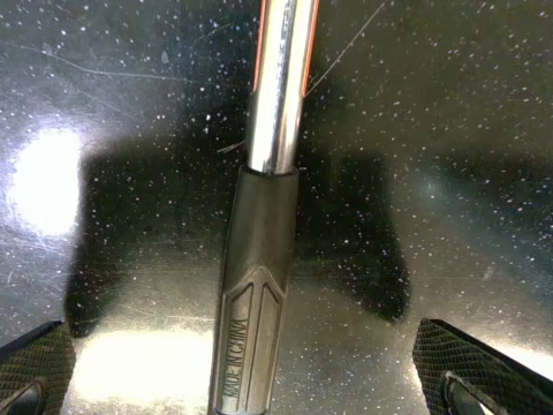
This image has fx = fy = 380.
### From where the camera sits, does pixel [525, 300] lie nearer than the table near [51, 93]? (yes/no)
No

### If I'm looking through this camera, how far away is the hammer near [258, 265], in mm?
84 millimetres

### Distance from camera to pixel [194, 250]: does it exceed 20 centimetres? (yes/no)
No

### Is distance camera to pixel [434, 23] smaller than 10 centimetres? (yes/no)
Yes

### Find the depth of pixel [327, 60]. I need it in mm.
83 millimetres

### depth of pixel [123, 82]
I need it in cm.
7.9 centimetres

